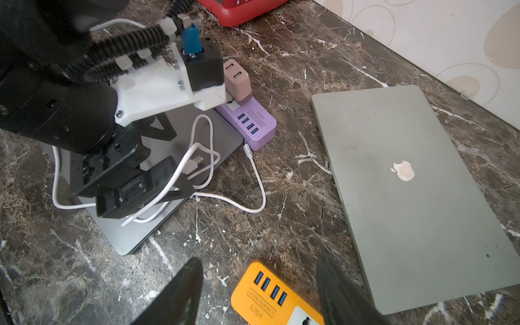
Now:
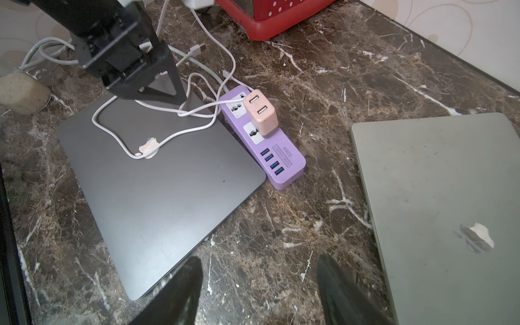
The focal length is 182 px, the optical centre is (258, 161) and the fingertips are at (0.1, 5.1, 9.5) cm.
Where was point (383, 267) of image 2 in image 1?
[341, 200]
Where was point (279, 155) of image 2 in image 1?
[253, 118]
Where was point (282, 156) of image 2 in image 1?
[257, 119]
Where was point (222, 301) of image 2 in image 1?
[210, 245]
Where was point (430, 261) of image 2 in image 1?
[374, 190]
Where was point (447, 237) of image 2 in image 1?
[384, 172]
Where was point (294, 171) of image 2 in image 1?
[267, 130]
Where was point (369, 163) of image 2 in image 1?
[327, 123]
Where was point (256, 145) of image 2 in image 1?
[233, 111]
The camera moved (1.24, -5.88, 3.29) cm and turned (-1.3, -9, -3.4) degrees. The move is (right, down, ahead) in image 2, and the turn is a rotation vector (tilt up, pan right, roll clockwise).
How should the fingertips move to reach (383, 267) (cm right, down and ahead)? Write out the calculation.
Match in image 1: (341, 200)
Lens distortion: small
Without the rotation = (341, 200) rotated by (1.3, 9, 3.4) degrees = (375, 205)
Disparity in y = 205 - 267 = -62 px
Pixels from centre = 205 - 161 = 44 px
Depth = (focal length * move down - pixels from centre * move ahead) / disparity = (182 * (-5.88) - 44 * 3.29) / (-62) = (-1070.16 - 144.76) / (-62) = -1214.92 / (-62) = 19.6 cm
Right of the camera ~ 13.4 cm
Down from the camera ~ 10.7 cm
Offset = (right, down, depth) - fingertips = (13.4, 10.7, 19.6) - (0.1, 5.1, 9.5) = (13.3, 5.6, 10.1) cm
Between the fingers? no
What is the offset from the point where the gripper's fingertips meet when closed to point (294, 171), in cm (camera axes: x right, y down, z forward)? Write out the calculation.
Match in image 1: (267, 130)
Lens distortion: small, but non-square pixels can throw off triangulation
Depth by eye ~ 23.1 cm
Right of the camera = (x - centre x) * depth / focal length = (294 - 258) * 23.1 / 182 = 4.6 cm
Down from the camera = (y - centre y) * depth / focal length = (171 - 161) * 23.1 / 182 = 1.3 cm
Offset = (right, down, depth) - fingertips = (4.6, 1.3, 23.1) - (0.1, 5.1, 9.5) = (4.5, -3.8, 13.6) cm
Between the fingers? no
